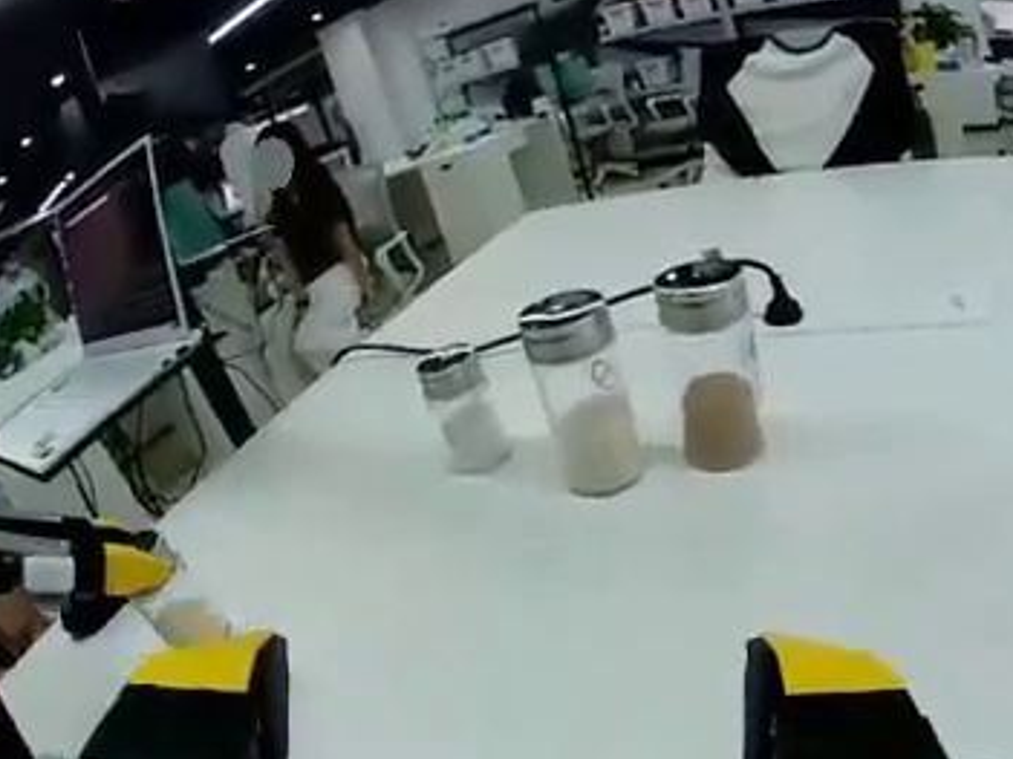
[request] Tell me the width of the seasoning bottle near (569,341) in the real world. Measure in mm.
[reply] 50
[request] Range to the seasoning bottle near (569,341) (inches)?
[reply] 13.2
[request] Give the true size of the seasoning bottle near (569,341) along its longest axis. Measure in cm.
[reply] 12.9
